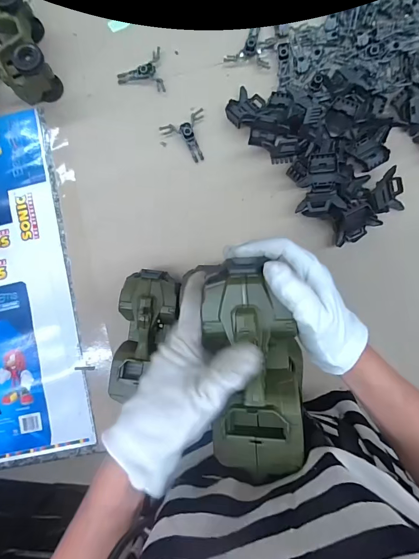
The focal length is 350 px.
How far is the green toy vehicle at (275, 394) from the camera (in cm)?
31.5
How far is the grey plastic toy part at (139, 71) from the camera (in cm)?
57.2
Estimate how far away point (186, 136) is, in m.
0.55
